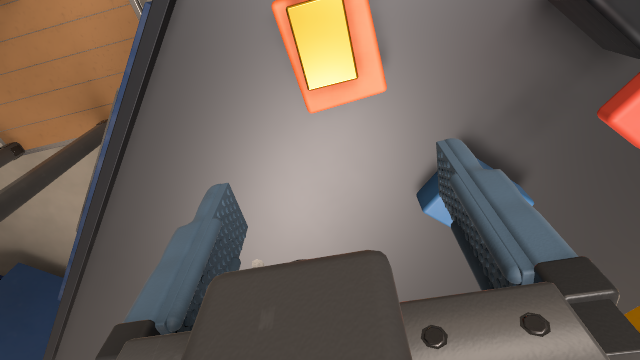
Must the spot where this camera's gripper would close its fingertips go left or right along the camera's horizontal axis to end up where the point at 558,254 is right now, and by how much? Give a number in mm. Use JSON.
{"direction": "right", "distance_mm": 52}

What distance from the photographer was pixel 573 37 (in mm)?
410

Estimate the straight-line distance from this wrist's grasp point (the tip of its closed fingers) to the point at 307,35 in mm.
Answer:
252

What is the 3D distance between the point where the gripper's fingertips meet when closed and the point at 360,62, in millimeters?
264

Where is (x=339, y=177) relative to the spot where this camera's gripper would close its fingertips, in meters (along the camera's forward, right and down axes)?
(0.362, 0.023, -0.007)

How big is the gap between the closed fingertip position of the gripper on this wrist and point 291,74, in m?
0.316

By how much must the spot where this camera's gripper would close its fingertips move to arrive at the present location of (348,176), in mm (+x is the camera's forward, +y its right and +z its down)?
(360, 37, -9)

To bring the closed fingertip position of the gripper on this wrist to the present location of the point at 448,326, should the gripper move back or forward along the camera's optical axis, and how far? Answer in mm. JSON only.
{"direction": "back", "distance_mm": 94}

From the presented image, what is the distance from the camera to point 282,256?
2.001ft

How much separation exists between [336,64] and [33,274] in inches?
80.39

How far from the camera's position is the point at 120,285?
25.84 inches

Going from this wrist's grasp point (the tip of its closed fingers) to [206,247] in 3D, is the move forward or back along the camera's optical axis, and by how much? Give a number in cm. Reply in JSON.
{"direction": "back", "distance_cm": 3.8}

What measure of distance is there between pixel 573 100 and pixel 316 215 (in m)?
0.399

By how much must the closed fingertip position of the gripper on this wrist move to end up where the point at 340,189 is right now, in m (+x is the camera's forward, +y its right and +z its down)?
(0.373, 0.026, 0.012)

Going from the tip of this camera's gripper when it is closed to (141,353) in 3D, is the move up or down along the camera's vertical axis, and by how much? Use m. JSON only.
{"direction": "down", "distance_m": 0.035}

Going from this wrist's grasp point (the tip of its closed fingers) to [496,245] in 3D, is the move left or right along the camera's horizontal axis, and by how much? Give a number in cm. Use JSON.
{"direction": "right", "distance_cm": 4.1}

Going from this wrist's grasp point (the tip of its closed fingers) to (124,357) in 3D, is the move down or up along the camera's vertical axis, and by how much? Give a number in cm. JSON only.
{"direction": "down", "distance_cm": 3.6}

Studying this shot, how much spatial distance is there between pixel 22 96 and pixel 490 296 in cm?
159.5

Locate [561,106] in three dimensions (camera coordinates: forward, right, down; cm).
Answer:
(45.6, 32.8, -10.0)

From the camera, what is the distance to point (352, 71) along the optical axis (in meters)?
0.374
